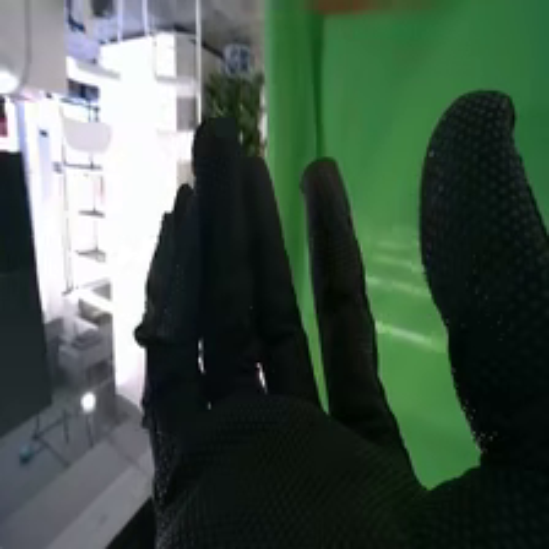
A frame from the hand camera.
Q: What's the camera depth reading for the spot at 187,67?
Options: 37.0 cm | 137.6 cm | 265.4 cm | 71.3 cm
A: 265.4 cm
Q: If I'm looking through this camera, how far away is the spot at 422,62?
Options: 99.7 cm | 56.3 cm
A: 99.7 cm
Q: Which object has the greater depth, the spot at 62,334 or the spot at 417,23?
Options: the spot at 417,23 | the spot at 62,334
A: the spot at 62,334
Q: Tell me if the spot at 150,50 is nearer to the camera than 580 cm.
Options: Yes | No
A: Yes
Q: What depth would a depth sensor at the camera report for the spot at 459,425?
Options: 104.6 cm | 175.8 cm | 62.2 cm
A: 104.6 cm
